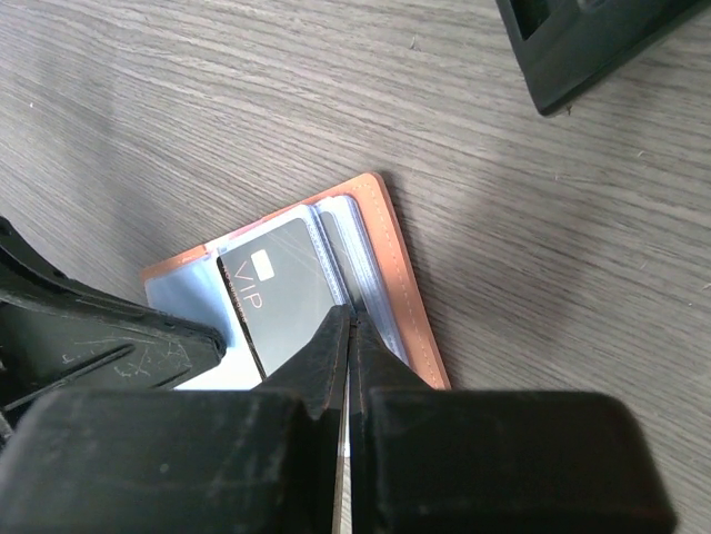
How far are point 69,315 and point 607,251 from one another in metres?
0.193

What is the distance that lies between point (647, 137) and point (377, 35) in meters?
0.083

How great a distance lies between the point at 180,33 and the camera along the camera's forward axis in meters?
0.184

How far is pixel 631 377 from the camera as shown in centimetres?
11.9

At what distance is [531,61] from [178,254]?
0.605 ft

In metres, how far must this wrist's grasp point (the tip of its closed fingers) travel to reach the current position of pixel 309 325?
0.021

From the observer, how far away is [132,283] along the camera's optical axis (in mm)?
247

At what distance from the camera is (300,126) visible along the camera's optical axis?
0.161 meters

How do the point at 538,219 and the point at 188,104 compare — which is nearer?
the point at 538,219

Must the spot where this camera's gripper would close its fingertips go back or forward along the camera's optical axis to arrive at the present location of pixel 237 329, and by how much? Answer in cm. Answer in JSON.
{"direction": "forward", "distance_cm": 4.0}

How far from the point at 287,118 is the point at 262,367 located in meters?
0.102

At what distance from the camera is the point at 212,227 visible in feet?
0.655

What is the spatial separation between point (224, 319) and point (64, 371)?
0.068 metres

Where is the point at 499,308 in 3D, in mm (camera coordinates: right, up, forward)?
(44, -13, 135)

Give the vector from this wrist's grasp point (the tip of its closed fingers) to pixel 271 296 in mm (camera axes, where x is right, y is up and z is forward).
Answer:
(-31, 6, 21)

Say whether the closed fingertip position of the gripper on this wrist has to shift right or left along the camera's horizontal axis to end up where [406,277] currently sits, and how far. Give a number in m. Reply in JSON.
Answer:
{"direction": "right", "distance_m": 0.019}

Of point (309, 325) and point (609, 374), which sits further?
point (309, 325)

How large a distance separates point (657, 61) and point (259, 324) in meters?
0.153

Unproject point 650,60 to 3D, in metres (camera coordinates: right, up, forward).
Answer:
(0.070, 0.049, 0.102)

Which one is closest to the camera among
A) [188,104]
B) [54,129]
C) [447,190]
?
[447,190]

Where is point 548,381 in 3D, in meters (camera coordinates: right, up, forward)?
(0.058, -0.035, 0.132)

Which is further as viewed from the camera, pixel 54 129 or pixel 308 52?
pixel 54 129

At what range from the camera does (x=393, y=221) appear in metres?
0.143

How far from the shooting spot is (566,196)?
11.8 centimetres

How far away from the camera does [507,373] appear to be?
13.9 centimetres

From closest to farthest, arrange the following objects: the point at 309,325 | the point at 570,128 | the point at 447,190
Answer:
the point at 570,128 < the point at 447,190 < the point at 309,325

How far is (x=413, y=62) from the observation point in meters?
0.133
